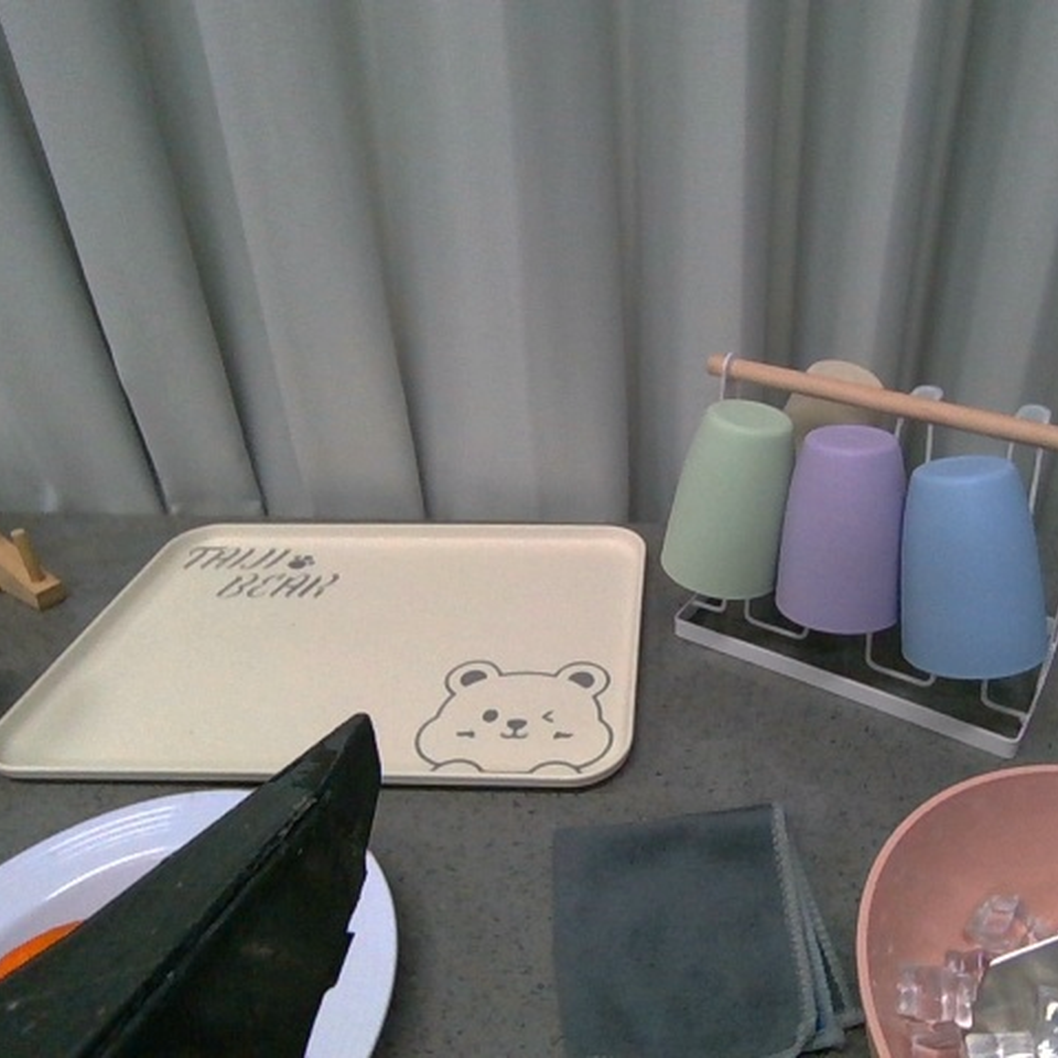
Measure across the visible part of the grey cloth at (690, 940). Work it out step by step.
Actual size ≈ 12.4 cm
Edges: (553, 957), (822, 925)
Size in pixels = √((822 - 553)² + (957 - 925)²) = 271 px
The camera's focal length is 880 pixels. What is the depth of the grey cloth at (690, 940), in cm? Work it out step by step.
Depth = focal length × actual size / size in pixels = 880 × 12.4 / 271 = 40.3 cm
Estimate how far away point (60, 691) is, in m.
0.566
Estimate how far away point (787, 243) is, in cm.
66.5
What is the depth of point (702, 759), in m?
0.510
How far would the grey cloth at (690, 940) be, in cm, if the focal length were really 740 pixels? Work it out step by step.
Depth = focal length × actual size / size in pixels = 740 × 12.4 / 271 = 33.9 cm
